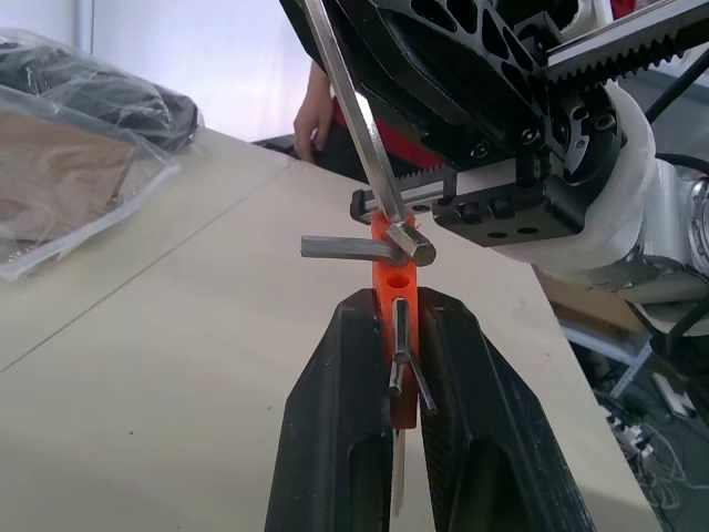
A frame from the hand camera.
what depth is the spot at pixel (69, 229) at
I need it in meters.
0.295

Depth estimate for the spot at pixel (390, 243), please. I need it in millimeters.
83

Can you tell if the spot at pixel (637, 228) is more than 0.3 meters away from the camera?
No.

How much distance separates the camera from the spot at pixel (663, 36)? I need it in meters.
0.100

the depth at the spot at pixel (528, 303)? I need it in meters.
0.505

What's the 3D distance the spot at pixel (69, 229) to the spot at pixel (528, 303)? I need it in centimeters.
45.4

